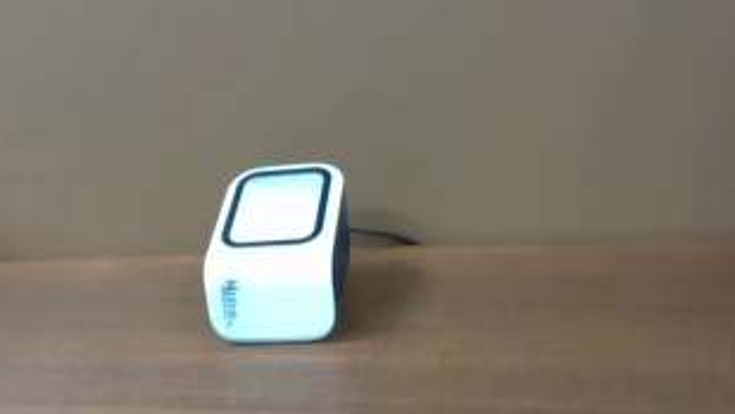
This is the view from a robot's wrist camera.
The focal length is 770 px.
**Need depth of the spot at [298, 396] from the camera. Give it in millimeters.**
459 millimeters

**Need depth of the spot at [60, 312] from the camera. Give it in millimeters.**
607 millimeters

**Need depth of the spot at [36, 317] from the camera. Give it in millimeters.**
606 millimeters

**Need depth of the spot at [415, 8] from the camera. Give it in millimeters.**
584 millimeters

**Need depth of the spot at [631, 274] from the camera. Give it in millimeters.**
559 millimeters

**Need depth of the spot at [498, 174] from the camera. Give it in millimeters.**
621 millimeters

